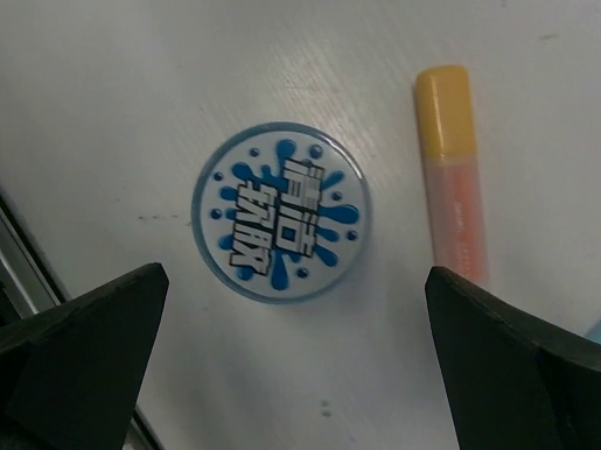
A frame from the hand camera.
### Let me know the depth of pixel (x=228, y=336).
roughly 9.0 inches

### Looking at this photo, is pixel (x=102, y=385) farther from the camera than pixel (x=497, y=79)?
no

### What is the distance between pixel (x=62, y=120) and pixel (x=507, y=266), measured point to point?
roughly 9.1 inches

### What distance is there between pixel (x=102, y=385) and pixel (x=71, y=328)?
roughly 0.8 inches

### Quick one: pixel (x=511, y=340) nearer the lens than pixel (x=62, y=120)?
yes

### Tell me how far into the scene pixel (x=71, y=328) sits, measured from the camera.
roughly 3.7 inches

